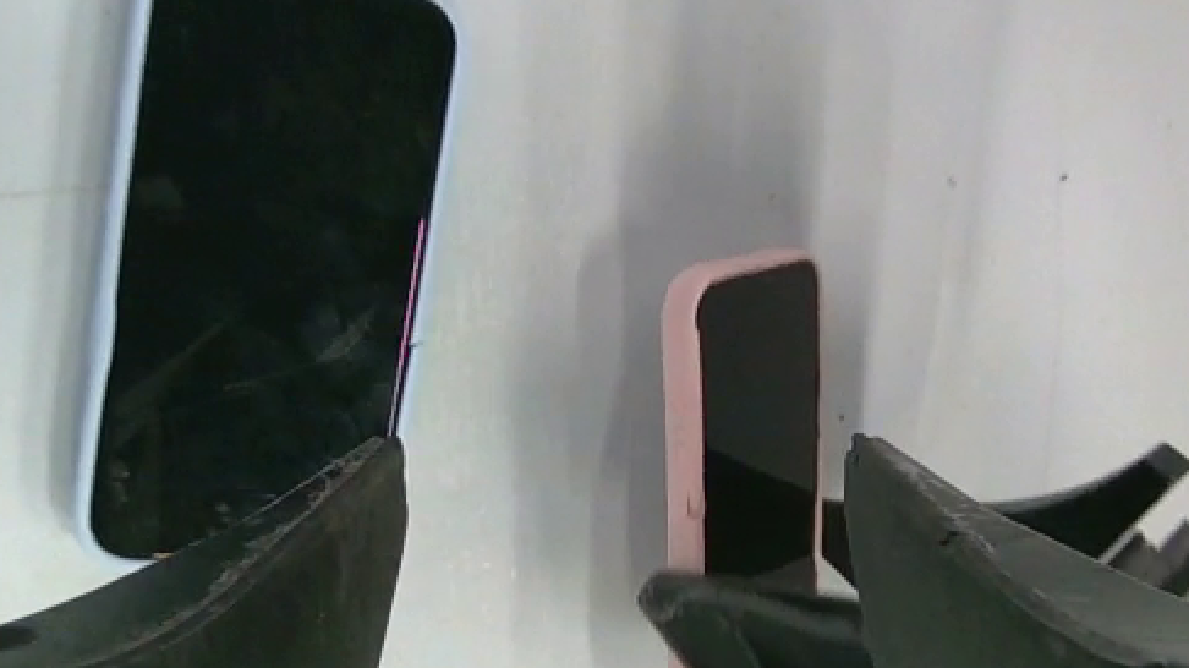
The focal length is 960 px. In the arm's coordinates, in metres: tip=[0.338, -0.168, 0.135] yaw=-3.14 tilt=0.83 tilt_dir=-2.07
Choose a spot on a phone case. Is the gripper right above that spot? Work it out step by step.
Phone case: at (686, 485)
Where the gripper would land: (420, 343)
Offset right in the image ≈ 0.067 m
Offset up in the image ≈ -0.043 m
Image right, in the arm's axes = (cos(yaw), sin(yaw)) = (cos(-3.14), sin(-3.14)) = (-1.000, -0.002)
Image up, in the arm's axes = (-sin(yaw), cos(yaw)) = (0.002, -1.000)
Move = offset right × image right + offset up × image up = 0.067 × (-1.000, -0.002) + (-0.043) × (0.002, -1.000) = (-0.067, 0.043) m
Goal = tip + move = (0.338, -0.168) + (-0.067, 0.043) = (0.271, -0.125) m
Length of the move = √((-0.067)² + 0.043²) = 0.080 m
Lined up (within 0.02 m)? 0.080 ≥ 0.02, so no
